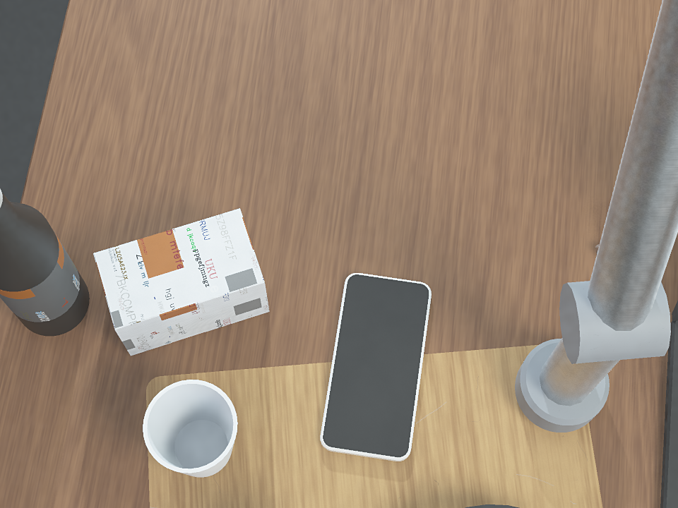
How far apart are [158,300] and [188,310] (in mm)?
24

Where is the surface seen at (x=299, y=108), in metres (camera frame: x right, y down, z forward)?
(-0.035, -0.128, 1.017)

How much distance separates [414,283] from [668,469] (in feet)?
0.806

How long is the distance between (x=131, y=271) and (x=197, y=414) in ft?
0.404

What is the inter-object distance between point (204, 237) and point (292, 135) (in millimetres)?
159

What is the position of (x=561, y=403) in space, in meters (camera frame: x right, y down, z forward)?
(0.170, 0.114, 0.886)

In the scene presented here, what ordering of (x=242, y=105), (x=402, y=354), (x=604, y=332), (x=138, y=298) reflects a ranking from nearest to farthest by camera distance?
(x=604, y=332) < (x=138, y=298) < (x=402, y=354) < (x=242, y=105)

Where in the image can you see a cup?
(191, 427)

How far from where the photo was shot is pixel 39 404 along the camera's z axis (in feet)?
3.033

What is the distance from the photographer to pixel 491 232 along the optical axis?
0.978 m

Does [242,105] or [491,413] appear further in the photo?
[242,105]

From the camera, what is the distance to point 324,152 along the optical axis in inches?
39.48

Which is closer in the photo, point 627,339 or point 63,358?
point 627,339

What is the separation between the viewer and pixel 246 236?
894 mm

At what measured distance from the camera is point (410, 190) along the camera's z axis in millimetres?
991

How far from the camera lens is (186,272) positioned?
0.884 m

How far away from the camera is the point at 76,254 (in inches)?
38.13

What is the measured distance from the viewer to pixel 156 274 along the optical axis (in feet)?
2.896

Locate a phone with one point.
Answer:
[376,367]
